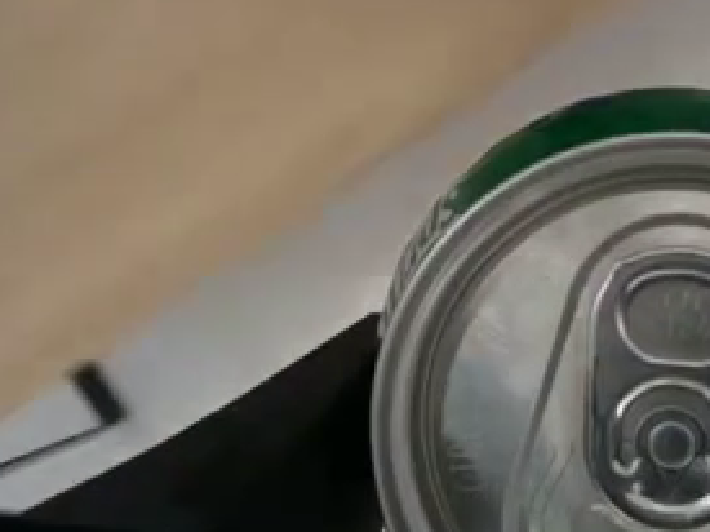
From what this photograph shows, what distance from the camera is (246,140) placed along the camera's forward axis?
0.692ft

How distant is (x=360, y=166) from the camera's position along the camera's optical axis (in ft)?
0.675

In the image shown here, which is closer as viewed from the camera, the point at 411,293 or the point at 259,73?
the point at 411,293

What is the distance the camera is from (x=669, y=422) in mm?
77

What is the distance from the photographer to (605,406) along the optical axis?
0.079 meters

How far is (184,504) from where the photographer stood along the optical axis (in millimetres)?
68

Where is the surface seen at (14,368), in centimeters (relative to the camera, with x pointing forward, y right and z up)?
(22.6, -8.0, -2.4)

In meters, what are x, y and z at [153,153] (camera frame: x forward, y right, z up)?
(0.216, -0.047, 0.028)

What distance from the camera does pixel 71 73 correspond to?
0.720 feet

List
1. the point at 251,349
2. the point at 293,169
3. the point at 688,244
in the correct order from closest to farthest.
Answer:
the point at 688,244, the point at 293,169, the point at 251,349

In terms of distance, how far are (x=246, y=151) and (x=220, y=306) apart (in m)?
0.169

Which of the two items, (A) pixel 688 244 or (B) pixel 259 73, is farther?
(B) pixel 259 73

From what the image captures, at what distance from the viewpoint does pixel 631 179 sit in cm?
7.6

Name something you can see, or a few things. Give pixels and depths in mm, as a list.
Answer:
- green can (685, 375): 76 mm

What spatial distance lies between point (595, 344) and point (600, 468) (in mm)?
12

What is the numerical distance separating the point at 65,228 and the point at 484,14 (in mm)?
114

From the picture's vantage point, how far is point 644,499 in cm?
7.8
